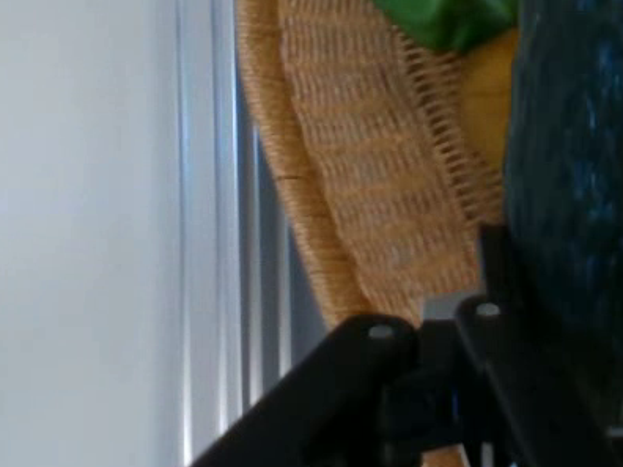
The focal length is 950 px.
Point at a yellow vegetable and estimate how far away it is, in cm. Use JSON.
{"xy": [485, 85], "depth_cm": 40.1}
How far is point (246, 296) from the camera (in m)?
0.575
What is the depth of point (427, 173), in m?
0.474
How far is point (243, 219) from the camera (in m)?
0.578
